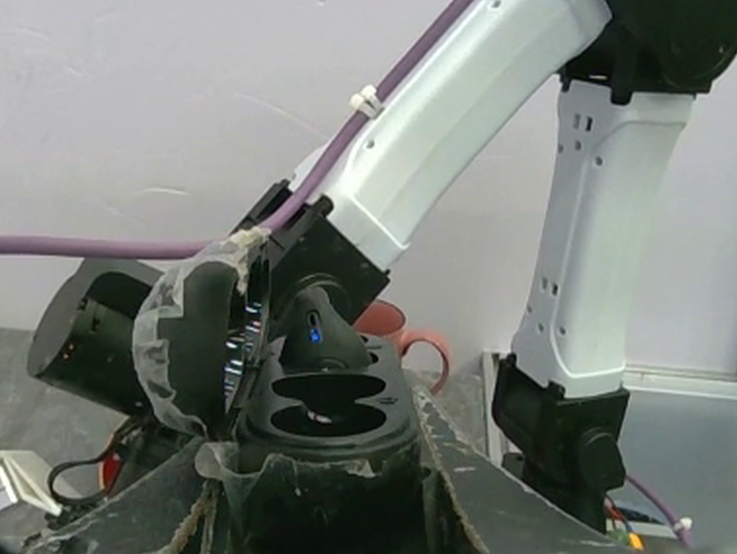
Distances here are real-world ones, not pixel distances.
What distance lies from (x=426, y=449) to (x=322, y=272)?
0.861ft

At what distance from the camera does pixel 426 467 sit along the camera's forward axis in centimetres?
10.7

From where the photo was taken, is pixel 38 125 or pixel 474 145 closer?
pixel 474 145

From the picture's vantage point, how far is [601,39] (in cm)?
41.1

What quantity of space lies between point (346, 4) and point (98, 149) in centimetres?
30.9

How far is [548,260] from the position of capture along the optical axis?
0.490 m

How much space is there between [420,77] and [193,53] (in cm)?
46.5

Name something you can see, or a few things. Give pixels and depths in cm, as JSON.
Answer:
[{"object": "charging case", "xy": [322, 523], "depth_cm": 8.9}]

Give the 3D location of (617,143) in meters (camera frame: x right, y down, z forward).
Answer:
(0.138, -0.074, 0.430)

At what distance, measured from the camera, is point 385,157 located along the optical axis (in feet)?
1.236

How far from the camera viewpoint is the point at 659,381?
83.1 cm

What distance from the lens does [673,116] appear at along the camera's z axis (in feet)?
1.406

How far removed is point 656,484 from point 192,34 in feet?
2.008

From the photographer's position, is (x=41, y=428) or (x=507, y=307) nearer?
(x=41, y=428)

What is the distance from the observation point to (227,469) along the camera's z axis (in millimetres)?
98

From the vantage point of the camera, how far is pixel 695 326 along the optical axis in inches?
32.73

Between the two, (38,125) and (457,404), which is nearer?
(457,404)

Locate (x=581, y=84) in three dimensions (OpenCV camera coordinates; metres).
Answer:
(0.122, -0.109, 0.444)
